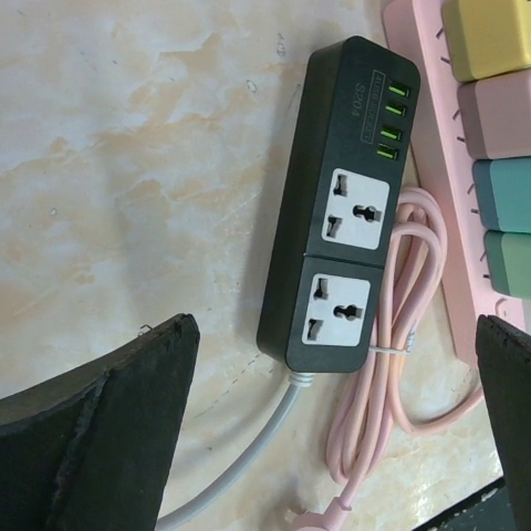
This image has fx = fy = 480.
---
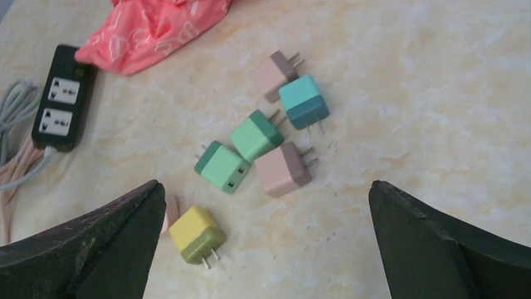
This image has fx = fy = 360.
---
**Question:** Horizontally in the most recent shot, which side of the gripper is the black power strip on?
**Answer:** left

